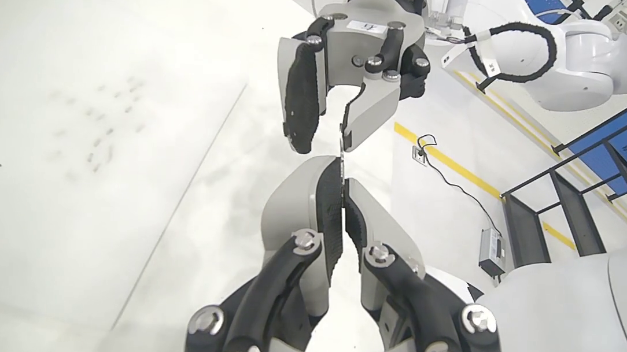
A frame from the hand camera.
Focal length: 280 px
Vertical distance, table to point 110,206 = 0 centimetres
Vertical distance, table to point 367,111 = 18 centimetres
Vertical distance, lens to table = 25 centimetres
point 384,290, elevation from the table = 19 centimetres
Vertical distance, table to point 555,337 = 11 centimetres
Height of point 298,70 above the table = 17 centimetres
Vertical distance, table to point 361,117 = 18 centimetres
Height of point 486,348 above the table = 21 centimetres
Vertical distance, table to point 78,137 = 0 centimetres
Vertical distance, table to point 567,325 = 12 centimetres
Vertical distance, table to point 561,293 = 13 centimetres
